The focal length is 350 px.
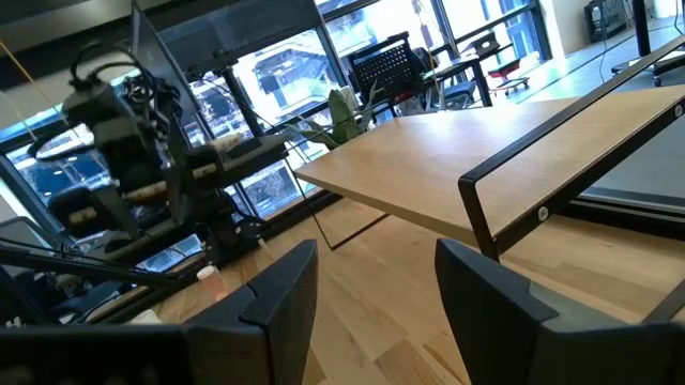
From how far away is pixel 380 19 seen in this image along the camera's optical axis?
122.97 inches

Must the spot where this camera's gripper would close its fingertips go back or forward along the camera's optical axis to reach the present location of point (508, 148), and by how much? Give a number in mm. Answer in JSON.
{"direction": "forward", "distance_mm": 64}

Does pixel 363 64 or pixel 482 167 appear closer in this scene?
pixel 482 167

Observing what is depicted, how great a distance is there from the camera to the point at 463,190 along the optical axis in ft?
0.55

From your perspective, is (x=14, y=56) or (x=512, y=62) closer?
(x=14, y=56)

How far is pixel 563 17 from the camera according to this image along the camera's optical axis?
3726 mm

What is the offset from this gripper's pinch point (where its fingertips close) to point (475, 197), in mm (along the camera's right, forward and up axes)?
(52, 61, 17)

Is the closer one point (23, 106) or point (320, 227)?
point (320, 227)

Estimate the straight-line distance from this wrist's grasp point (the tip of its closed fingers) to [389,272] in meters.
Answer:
0.35

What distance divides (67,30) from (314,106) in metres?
1.76

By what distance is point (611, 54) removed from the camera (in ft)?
11.35

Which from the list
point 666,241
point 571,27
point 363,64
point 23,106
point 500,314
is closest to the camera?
point 500,314

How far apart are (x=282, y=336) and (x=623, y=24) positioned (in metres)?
5.19

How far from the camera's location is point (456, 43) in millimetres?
3318

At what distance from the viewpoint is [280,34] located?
2.75 metres

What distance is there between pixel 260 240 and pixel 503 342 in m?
0.71

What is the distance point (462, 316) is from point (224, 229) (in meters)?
0.69

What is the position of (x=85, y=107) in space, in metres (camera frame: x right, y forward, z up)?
(-0.311, 0.403, 0.101)

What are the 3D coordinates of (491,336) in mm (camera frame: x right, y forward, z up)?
(30, 73, -30)

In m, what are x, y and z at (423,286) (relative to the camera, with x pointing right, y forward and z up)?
(0.085, 0.397, -0.106)

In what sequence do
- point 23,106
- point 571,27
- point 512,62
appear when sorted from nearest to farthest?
point 23,106 → point 512,62 → point 571,27

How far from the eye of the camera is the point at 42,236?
6.209 ft

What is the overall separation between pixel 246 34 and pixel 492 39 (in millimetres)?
2045

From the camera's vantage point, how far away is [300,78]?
296.3cm

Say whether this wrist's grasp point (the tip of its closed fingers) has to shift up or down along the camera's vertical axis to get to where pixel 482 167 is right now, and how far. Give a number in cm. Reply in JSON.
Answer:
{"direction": "up", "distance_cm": 3.1}

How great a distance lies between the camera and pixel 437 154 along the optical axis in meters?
0.32

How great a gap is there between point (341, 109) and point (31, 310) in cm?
66.4
